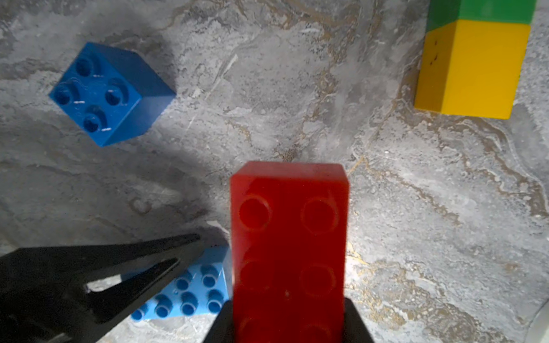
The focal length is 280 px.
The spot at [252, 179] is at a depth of 0.076 m.
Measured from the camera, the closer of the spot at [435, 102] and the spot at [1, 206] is the spot at [435, 102].
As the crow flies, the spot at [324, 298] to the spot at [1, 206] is 0.199 m.
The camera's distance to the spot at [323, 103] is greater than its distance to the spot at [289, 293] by 0.069 m.
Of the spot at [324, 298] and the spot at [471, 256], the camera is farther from the spot at [471, 256].
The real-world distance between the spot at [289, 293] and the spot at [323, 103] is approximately 0.098 m.
